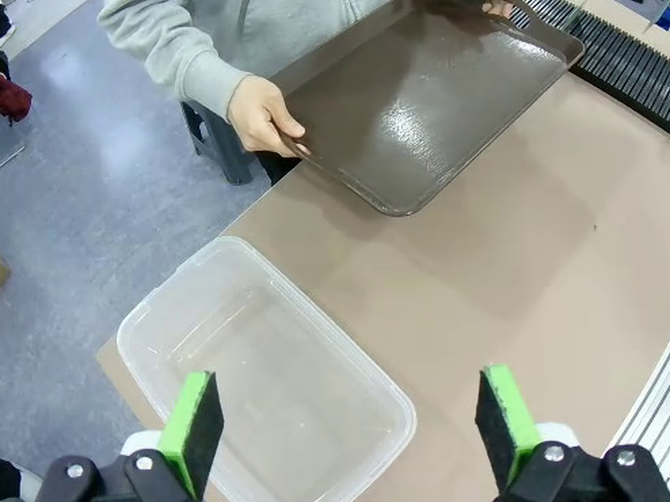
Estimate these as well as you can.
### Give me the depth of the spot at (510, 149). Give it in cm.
approximately 70.4 centimetres

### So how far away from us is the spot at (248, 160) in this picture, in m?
approximately 1.730 metres

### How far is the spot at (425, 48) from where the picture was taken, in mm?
approximately 634 millimetres

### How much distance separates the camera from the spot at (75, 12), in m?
approximately 2.503 metres

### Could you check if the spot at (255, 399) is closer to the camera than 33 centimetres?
no

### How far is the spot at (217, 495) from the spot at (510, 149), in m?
approximately 0.634 metres

